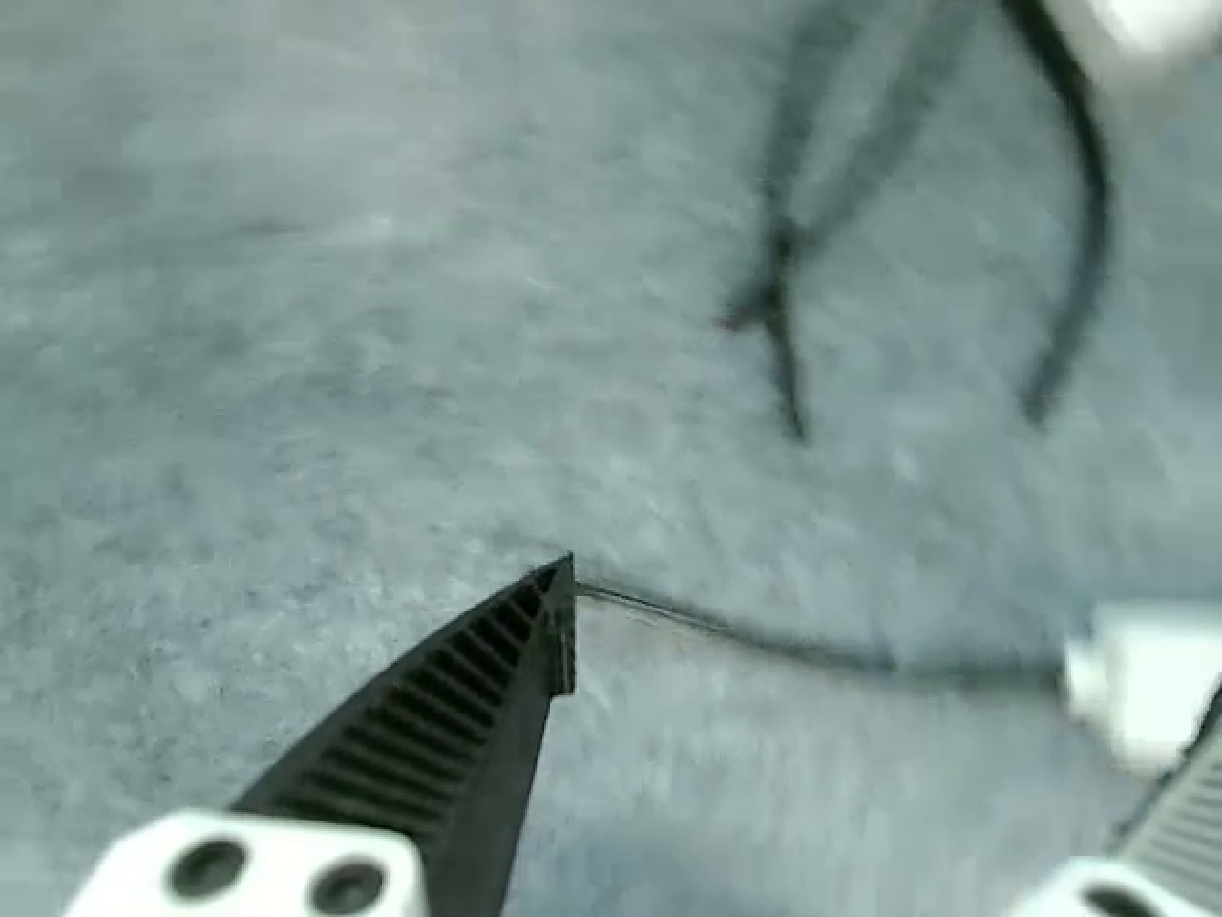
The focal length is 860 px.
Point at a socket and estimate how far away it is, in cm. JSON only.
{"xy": [1146, 684], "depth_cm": 18.0}
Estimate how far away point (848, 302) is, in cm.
19.7
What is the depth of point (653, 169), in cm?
20.1
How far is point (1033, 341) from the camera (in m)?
0.19
